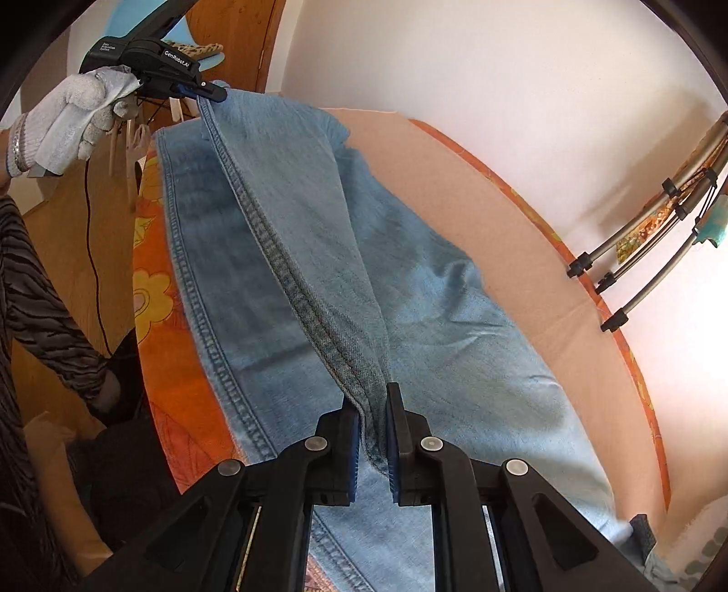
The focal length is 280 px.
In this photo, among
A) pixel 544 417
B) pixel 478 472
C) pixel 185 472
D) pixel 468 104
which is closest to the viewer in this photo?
pixel 478 472

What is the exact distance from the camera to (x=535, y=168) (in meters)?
0.419

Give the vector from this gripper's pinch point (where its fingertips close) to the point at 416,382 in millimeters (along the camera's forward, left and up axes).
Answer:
(44, -31, -7)

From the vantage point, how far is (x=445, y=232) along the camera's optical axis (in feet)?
1.028

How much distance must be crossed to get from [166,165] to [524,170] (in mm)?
603

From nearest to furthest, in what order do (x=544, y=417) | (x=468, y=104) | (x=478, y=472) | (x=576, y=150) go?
(x=478, y=472), (x=544, y=417), (x=576, y=150), (x=468, y=104)

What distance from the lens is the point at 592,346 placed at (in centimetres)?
30.1

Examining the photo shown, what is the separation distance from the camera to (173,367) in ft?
0.474

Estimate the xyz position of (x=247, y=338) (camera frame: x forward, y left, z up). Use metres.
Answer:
(0.164, 0.074, -0.015)

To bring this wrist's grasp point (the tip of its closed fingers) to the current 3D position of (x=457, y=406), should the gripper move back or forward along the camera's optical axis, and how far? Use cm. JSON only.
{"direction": "forward", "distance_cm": 4.3}

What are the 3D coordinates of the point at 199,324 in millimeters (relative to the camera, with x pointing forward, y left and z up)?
(160, 109, -7)

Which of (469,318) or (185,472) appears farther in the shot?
(469,318)

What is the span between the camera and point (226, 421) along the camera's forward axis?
0.452 ft

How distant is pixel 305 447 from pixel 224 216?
0.217m

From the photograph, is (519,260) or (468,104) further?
(468,104)

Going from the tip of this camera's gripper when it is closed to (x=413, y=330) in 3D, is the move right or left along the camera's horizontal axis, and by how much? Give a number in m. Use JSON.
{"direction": "right", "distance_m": 0.032}

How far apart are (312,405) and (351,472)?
86 mm

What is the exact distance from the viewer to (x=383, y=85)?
0.647m

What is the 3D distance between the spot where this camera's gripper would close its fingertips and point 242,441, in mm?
78

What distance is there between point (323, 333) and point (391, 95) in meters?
0.855

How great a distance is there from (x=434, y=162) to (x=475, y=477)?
19.01 inches

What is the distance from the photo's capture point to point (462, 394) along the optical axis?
0.586ft

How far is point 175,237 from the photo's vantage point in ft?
0.624

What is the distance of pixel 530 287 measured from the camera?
31.1 cm

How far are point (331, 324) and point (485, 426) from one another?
135 mm

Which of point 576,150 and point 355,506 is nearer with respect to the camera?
point 355,506

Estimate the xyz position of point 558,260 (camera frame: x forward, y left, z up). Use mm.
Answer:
(378, -316, 88)
